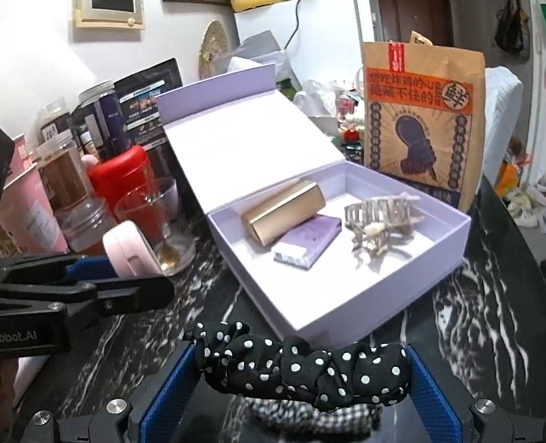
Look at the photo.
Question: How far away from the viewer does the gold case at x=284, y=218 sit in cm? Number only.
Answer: 36

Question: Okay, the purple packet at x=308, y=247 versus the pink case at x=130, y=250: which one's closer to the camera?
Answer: pink case

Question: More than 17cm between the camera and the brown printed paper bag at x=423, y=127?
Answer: Yes

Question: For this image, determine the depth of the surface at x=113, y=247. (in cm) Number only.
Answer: 14

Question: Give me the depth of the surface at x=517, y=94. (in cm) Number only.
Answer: 41

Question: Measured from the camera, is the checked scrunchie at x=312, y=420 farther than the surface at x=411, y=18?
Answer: No

